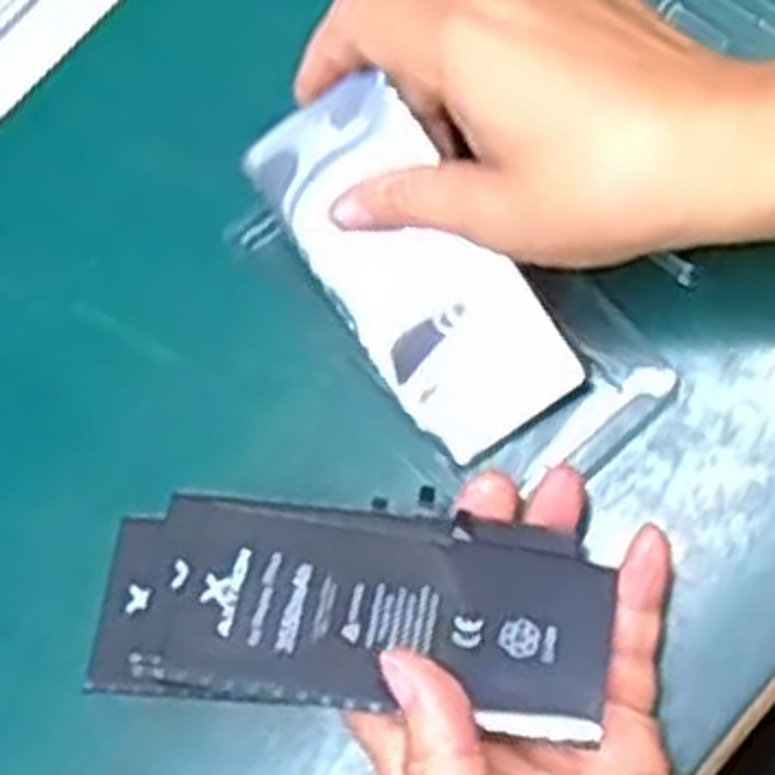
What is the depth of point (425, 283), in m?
0.425
